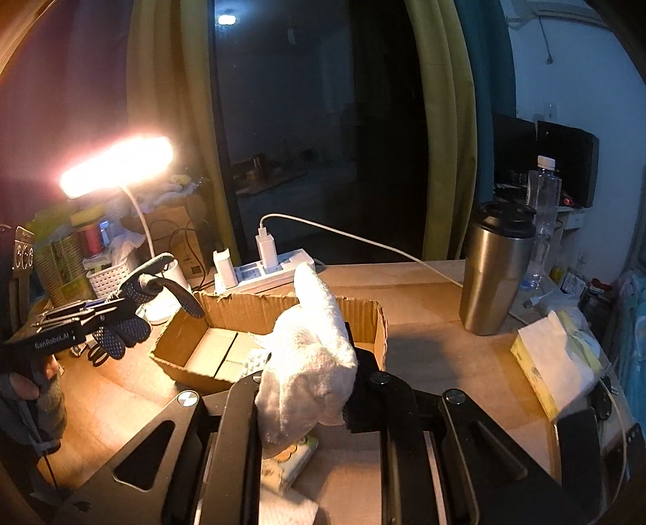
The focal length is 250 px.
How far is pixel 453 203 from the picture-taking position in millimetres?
757

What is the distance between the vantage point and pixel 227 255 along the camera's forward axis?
0.39m

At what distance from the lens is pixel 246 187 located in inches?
29.10

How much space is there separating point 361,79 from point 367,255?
636 mm

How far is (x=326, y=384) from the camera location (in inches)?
2.77

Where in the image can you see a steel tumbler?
(495,275)

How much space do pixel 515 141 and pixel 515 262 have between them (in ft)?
4.24

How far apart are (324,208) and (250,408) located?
2.589 ft

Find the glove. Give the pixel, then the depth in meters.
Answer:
(133, 319), 0.175 meters

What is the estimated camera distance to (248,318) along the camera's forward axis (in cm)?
33.0

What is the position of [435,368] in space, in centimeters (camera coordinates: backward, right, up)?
(-25.5, 13.8, -12.5)

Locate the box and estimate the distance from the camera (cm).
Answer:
(256, 311), 32.1 cm

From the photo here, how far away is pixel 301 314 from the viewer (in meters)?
0.10

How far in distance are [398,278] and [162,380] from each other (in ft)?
1.37

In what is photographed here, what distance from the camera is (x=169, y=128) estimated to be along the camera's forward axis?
453 millimetres

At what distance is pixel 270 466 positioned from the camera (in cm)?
15.7

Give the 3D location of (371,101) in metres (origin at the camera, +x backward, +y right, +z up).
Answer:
(-0.684, 0.173, 0.540)

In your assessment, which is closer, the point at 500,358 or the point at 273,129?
the point at 500,358

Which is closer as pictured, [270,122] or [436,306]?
[436,306]

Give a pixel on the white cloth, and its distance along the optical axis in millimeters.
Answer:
[307, 347], 79 millimeters
